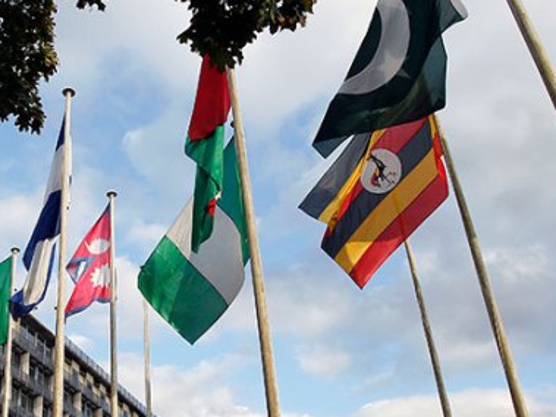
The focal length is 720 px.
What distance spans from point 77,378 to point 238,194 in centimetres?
5081

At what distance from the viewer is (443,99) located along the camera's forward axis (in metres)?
6.17

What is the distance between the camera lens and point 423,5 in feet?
22.0

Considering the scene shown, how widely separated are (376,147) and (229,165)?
1985mm

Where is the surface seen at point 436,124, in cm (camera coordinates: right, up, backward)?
(196, 105, -1014)

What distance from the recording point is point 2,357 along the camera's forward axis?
43.0 m

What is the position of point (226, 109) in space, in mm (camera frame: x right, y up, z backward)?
(-630, 1134, -8574)

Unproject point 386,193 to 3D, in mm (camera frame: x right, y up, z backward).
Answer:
(1249, 157, -9245)

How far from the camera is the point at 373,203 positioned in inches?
364

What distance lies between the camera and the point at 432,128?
386 inches

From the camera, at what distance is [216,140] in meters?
8.53

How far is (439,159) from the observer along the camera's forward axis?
976 centimetres

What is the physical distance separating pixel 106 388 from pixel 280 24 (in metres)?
58.6

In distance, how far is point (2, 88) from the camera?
834cm

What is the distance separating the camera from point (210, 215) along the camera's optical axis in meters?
8.48
